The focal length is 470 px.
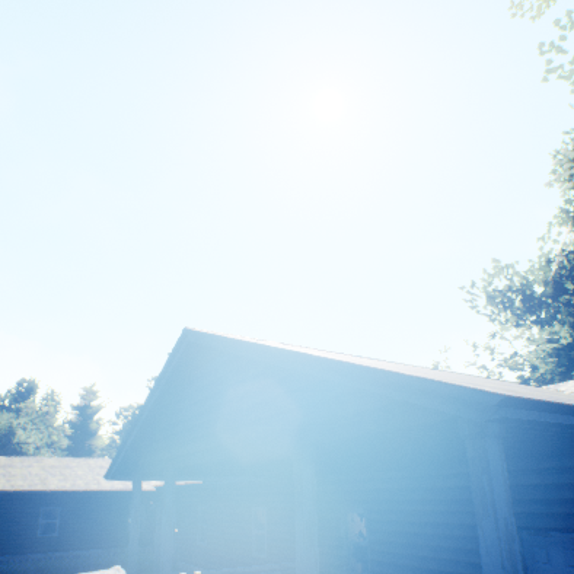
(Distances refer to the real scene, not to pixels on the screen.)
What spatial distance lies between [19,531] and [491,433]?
94.5ft

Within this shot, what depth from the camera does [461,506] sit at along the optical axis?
29.1ft

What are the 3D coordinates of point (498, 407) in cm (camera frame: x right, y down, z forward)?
(132, 78, 288)

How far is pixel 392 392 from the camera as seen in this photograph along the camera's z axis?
144 inches

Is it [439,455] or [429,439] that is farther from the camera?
[439,455]

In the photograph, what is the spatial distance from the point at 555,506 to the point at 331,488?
20.0 feet

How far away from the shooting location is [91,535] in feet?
83.1

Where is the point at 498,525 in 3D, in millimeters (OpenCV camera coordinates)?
(1530, 1740, 3197)

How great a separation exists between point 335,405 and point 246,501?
41.9 ft

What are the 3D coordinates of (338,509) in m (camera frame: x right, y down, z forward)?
(1.38, 6.02, 11.78)

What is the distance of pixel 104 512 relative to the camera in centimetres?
2620

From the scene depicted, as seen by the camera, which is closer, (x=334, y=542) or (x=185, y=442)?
(x=185, y=442)

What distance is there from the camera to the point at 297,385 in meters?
5.77

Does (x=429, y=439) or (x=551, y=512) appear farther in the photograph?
(x=551, y=512)

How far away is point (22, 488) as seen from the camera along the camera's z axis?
2362 cm

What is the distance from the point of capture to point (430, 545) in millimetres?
9200

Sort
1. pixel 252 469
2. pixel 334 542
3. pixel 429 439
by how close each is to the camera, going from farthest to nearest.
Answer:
pixel 334 542 → pixel 252 469 → pixel 429 439

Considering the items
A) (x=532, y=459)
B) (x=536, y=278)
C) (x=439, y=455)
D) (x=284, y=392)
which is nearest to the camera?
(x=284, y=392)

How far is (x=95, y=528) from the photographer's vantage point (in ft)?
84.0

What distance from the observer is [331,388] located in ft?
17.0

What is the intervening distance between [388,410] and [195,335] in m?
4.21

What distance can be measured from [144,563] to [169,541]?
2224 centimetres

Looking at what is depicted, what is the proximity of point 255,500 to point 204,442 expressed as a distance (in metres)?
8.92
